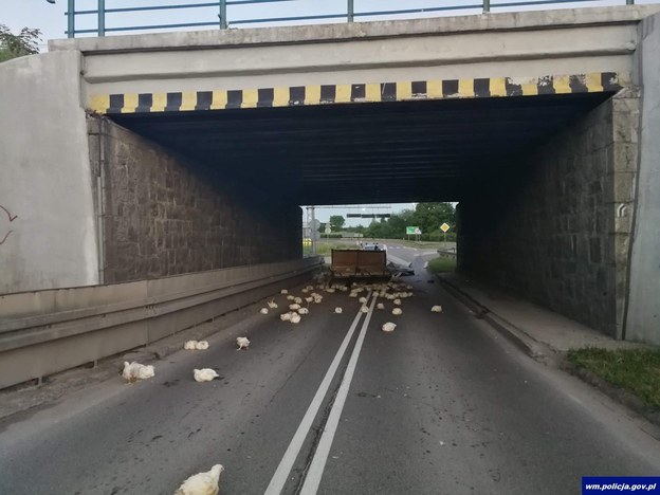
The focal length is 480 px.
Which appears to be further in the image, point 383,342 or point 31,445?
point 383,342

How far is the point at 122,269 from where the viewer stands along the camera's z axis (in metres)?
9.13

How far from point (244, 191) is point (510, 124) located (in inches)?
372

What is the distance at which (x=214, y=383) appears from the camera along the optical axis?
6057 millimetres

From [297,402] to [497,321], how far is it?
20.8ft

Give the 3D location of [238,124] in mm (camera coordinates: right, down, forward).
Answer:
(-1994, -2683, 10412)

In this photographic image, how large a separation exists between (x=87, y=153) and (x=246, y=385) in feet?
17.7

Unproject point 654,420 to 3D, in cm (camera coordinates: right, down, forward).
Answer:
(311, 166, 459)

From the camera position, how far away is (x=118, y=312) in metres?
7.21

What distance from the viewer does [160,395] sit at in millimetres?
5583

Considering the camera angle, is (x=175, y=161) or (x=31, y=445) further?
(x=175, y=161)

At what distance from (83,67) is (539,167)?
10.3m

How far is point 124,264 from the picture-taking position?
9.20 metres

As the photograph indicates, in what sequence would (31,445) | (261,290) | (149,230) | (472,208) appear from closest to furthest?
(31,445) < (149,230) < (261,290) < (472,208)

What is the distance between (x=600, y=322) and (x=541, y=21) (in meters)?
5.35

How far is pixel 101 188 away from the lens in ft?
28.2

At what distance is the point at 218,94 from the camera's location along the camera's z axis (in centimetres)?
911

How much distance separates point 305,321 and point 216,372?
4.72 meters

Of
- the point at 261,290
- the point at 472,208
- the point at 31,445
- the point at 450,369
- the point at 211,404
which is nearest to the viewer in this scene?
the point at 31,445

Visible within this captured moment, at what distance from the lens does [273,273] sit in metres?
16.6

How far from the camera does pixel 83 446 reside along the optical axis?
4.14 metres

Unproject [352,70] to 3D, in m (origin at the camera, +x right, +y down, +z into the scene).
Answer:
(0.43, -3.34, 9.02)

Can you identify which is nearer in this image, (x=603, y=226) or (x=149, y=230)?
(x=603, y=226)
